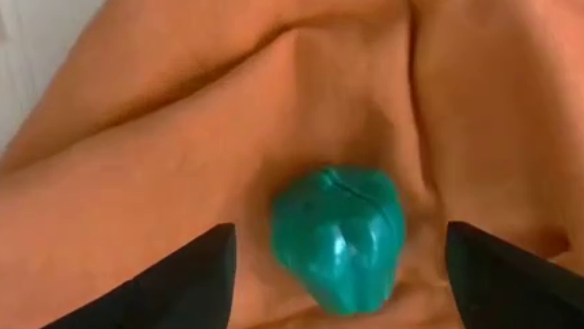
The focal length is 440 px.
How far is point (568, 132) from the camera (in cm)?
14.0
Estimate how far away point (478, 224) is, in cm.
17.4
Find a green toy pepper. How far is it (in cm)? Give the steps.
Location: (337, 214)
Opposite edges: (338, 167), (338, 313)
Span in pixels = 313 - 167 = 146 px
True span ~ 5.2 cm
Depth = focal length * true span / span in pixels = 440 * 5.2 / 146 = 15.7 cm
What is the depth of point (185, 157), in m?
0.147
